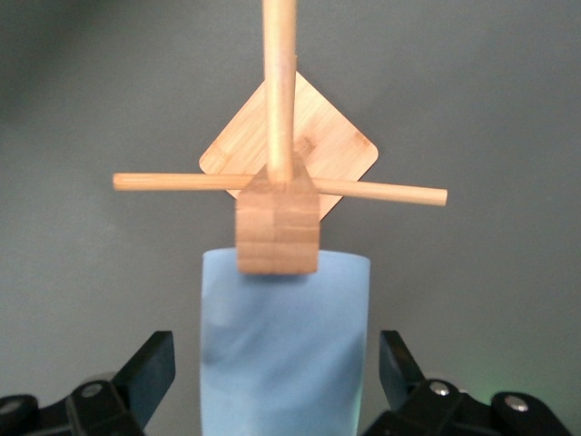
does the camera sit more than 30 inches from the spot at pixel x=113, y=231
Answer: No.
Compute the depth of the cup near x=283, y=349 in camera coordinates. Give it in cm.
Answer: Approximately 13.1 centimetres.
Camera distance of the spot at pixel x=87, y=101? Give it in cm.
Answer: Approximately 42.2 centimetres.
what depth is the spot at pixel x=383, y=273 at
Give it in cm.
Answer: Approximately 47.4 centimetres.
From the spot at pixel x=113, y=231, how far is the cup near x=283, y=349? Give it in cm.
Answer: Approximately 40.1 centimetres.
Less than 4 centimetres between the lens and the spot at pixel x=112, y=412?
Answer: No.
